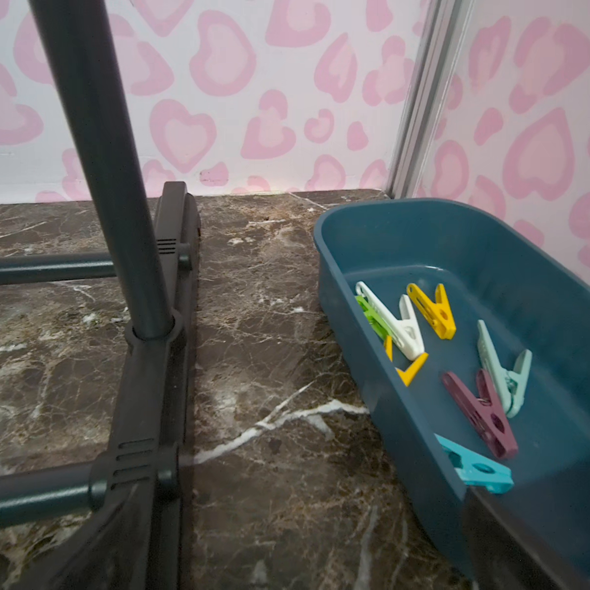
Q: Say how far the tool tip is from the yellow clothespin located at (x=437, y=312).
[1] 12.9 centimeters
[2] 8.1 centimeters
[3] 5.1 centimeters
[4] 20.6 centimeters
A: [4]
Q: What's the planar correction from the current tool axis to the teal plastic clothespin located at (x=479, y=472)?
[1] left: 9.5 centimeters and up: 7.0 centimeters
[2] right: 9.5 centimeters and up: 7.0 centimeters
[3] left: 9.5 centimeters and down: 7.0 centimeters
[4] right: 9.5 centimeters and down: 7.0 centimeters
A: [4]
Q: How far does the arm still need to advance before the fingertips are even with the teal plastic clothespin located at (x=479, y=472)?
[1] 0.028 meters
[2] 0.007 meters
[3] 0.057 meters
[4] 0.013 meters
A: [3]
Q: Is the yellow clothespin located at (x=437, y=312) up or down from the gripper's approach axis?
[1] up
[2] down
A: [2]
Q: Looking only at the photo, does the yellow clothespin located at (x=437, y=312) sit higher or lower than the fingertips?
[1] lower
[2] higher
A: [2]
